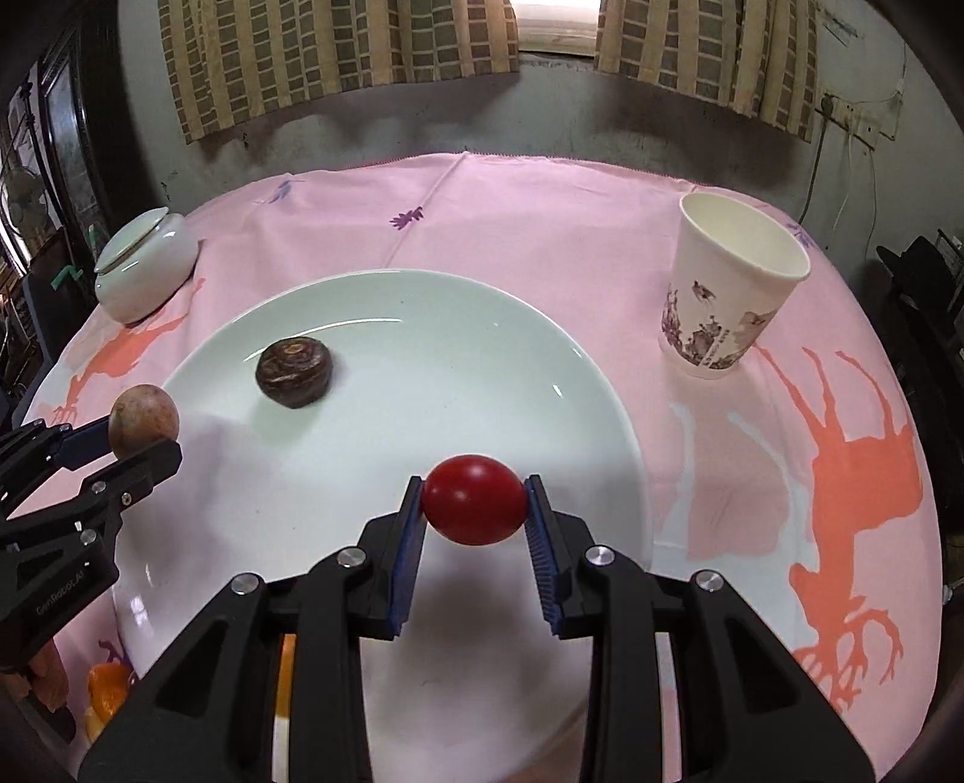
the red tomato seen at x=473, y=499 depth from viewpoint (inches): 4
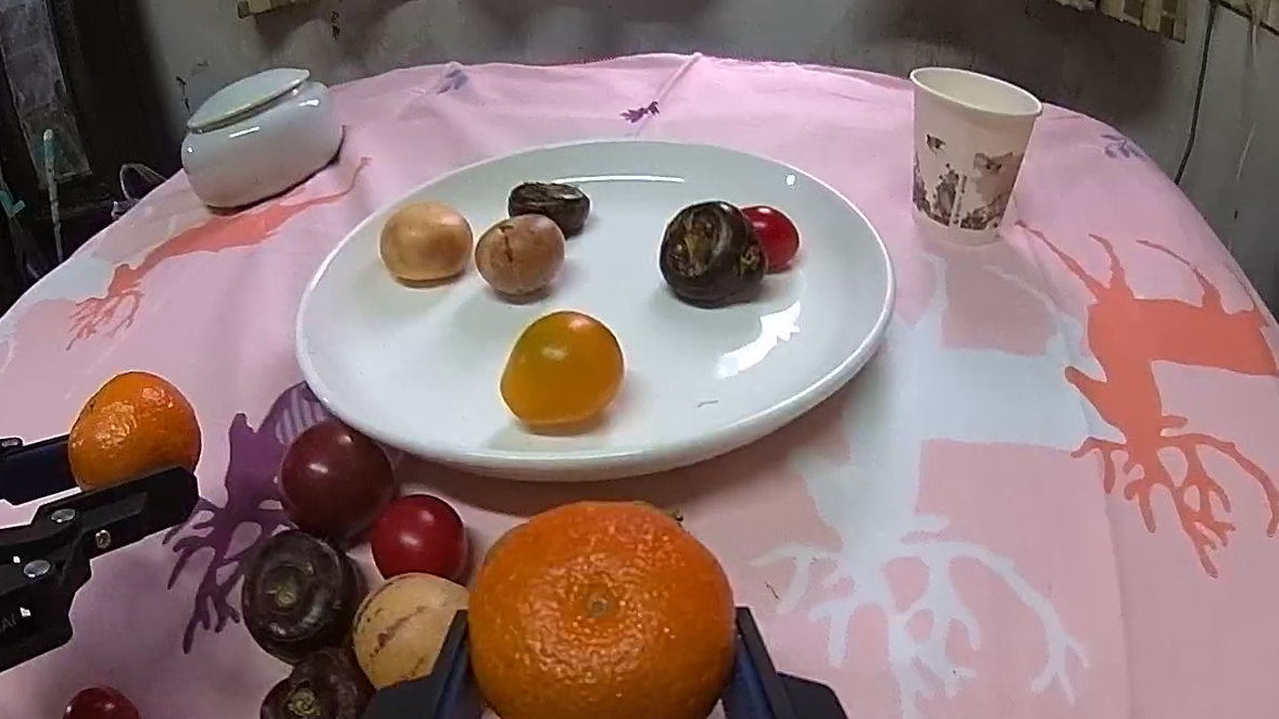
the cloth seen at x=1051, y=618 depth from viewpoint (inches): 7
